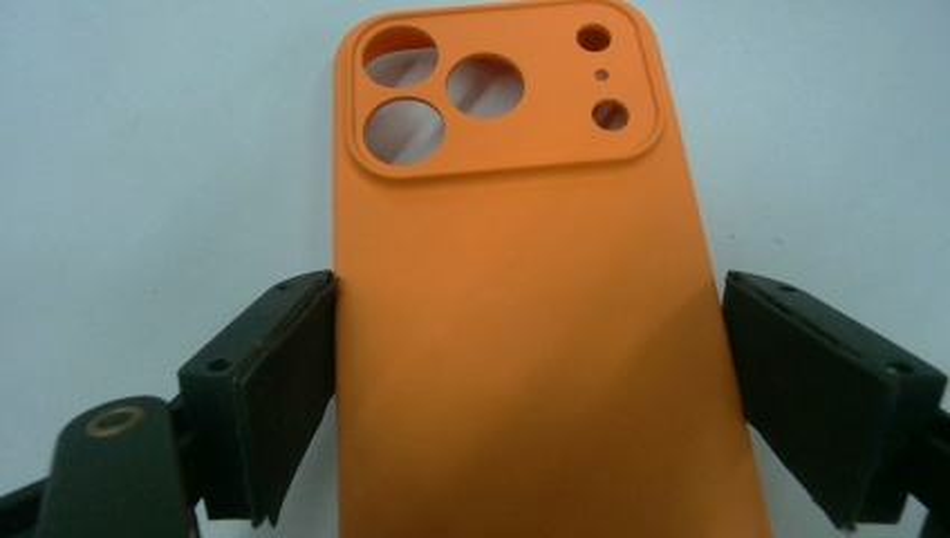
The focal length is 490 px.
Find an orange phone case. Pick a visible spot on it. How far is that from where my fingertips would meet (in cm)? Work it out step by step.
Where the fingertips would meet: pixel (516, 301), depth ≈ 11.4 cm
Orange phone case: pixel (538, 409), depth ≈ 8.1 cm
Ahead = object depth − fingertip depth = 8.1 − 11.4 = -3.3 cm
Right of the fingertips ≈ 0.1 cm
Down from the fingertips ≈ 1.6 cm
Distance = √(ahead² + right² + down²) = √((-3.3)² + 0.1² + 1.6²) = 3.7 cm
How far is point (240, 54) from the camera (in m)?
0.13
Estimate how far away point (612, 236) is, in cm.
8.8
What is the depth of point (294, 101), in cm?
12.4
